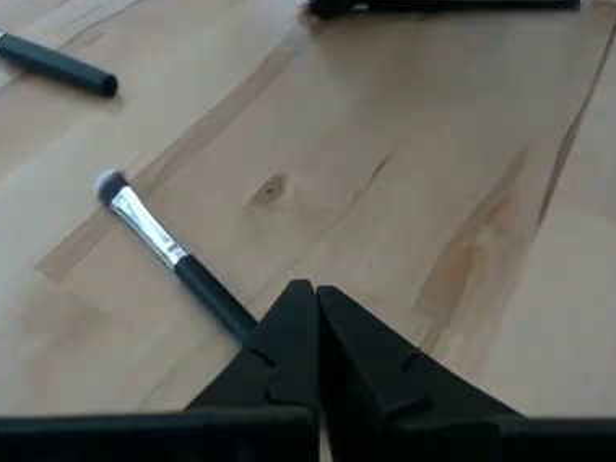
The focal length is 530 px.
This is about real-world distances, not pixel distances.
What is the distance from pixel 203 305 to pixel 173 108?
0.10 meters

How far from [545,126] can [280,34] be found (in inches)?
5.04

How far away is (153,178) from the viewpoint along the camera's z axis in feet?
0.62

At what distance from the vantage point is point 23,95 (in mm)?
223

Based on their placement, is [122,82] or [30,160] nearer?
[30,160]

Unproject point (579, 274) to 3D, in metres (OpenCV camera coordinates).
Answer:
(0.080, 0.013, 0.162)

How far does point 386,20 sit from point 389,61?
0.04 meters

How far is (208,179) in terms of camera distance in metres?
0.19

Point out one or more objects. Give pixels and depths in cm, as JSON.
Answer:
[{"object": "brush", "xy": [168, 243], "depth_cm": 16.3}]

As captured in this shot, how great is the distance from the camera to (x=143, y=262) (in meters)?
0.16

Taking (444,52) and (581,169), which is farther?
(444,52)

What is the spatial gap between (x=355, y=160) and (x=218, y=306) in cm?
7.9

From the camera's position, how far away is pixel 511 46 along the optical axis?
0.24 metres

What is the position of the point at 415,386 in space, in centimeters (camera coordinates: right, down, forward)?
(1.3, 1.9, 6.6)

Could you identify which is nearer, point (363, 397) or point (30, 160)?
point (363, 397)

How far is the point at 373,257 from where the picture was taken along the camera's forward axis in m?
0.17

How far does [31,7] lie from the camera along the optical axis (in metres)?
0.28

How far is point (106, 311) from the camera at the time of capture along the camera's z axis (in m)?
0.15
